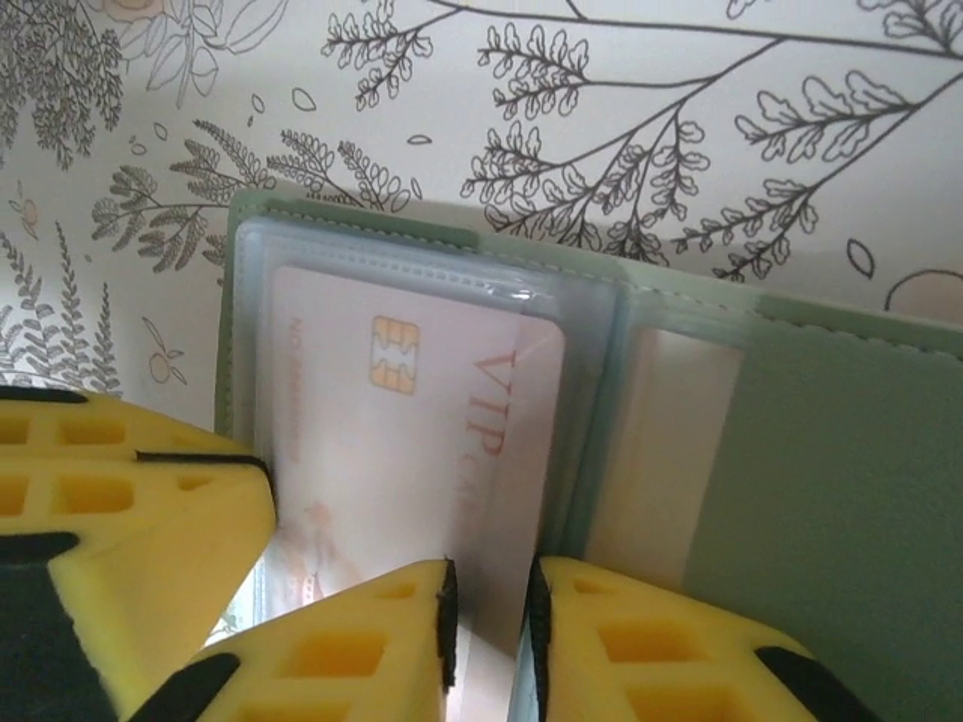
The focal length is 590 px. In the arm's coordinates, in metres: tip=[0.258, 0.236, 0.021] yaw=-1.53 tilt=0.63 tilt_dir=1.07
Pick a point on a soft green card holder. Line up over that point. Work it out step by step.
Soft green card holder: pixel (823, 534)
Where the gripper would land: (493, 584)
Gap right in the image ≈ 0.046 m
Gap up in the image ≈ 0.018 m
Image right, in the arm's axes = (cos(yaw), sin(yaw)) = (cos(-1.53), sin(-1.53)) = (0.041, -0.999)
Image up, in the arm's axes = (-sin(yaw), cos(yaw)) = (0.999, 0.041)
Move = gap right · image right + gap up · image up = 0.046 · (0.041, -0.999) + 0.018 · (0.999, 0.041) = (0.020, -0.045) m
New position = tip + move = (0.258, 0.236) + (0.020, -0.045) = (0.278, 0.191) m
Length of the move = √(0.020² + (-0.045)²) = 0.049 m
Lined up to begin with (within 0.02 m)? 0.049 ≥ 0.02, so no
